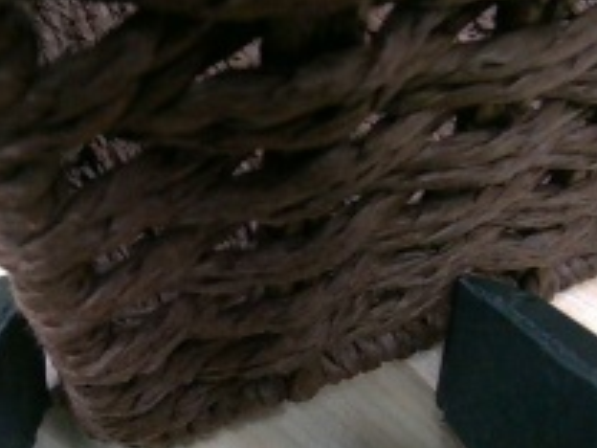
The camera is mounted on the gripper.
<question>Which is the far one, the surface at 535,274 or the surface at 475,150?</question>
<answer>surface at 535,274</answer>
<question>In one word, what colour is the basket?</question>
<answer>Brown</answer>
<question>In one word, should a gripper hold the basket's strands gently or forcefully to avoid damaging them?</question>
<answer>Gently</answer>
<question>I want to know how far the surface at 360,93 is from the camera. I need it in centimeters. Roughly is fine. Digits only.</question>
<answer>5</answer>
<question>Give me the direct distance from the surface at 187,236 to the surface at 549,308. I need it in centimeters. Roughly is fine. Digits only.</question>
<answer>5</answer>
<question>Compared with the surface at 549,308, is the basket at 351,165 closer to the camera? True or false?</question>
<answer>True.</answer>
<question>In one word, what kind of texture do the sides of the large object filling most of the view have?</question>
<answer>Woven</answer>
